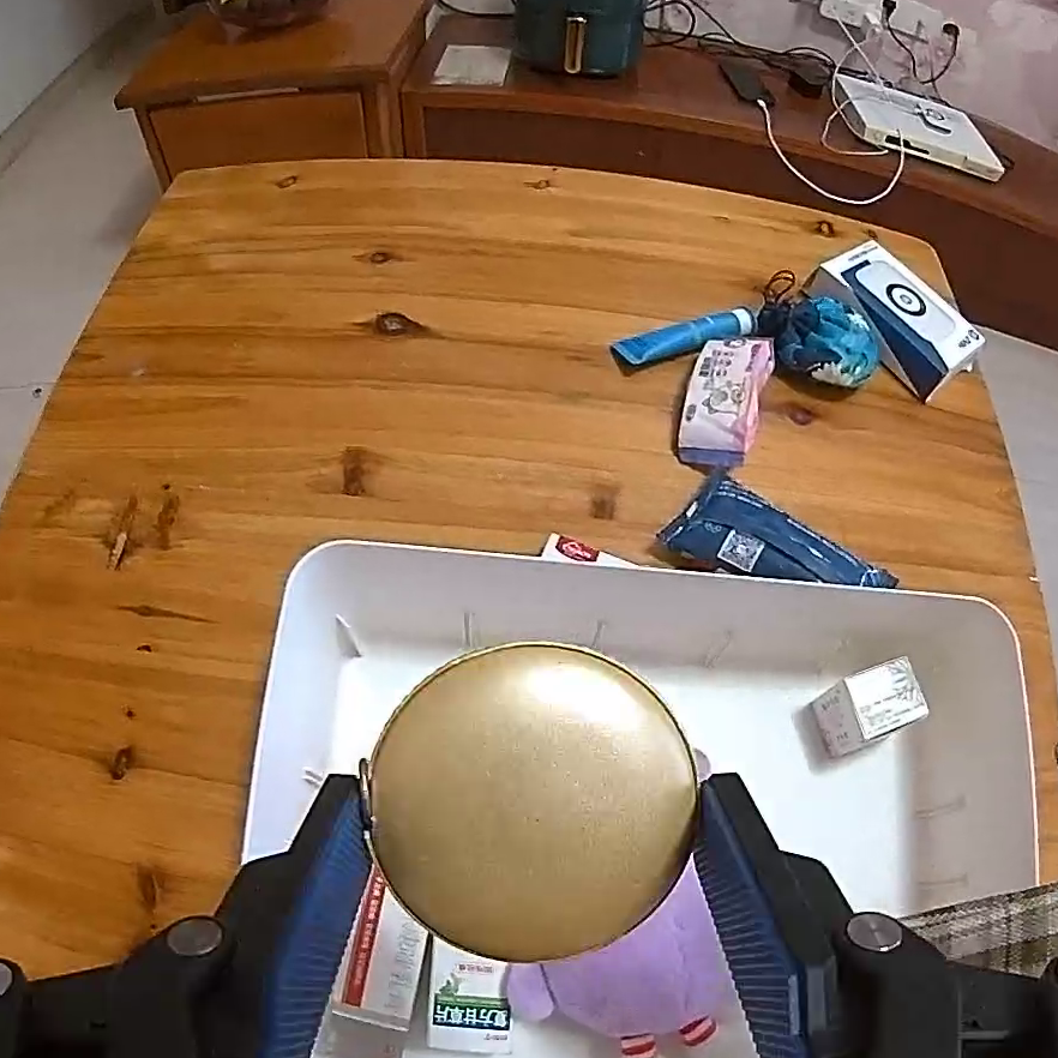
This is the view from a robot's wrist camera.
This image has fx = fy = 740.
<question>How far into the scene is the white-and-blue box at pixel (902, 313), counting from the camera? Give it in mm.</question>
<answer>408 millimetres</answer>
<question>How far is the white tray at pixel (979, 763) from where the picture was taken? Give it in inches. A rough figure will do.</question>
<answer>11 inches</answer>
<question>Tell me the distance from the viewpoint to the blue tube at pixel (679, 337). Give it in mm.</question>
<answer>407 millimetres</answer>
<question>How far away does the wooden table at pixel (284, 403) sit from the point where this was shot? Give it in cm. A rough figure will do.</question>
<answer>39 centimetres</answer>
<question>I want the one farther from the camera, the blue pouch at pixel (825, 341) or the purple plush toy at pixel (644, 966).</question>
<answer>the blue pouch</answer>
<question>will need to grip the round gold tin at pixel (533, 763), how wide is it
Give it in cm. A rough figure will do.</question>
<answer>5 centimetres</answer>
